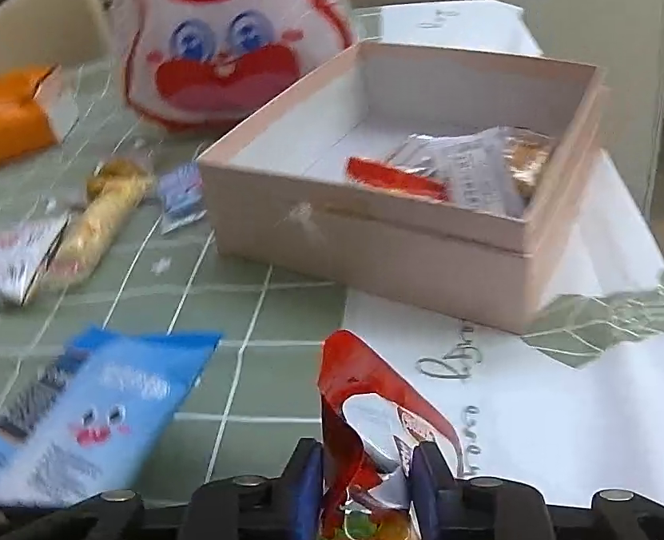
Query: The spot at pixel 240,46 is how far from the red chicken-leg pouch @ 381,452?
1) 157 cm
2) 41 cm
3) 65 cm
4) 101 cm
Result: 2
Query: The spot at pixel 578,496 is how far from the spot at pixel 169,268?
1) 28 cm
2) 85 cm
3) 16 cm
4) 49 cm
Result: 1
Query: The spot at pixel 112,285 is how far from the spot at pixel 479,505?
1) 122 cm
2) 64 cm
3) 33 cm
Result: 3
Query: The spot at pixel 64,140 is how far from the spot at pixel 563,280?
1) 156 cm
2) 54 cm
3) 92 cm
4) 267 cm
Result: 2
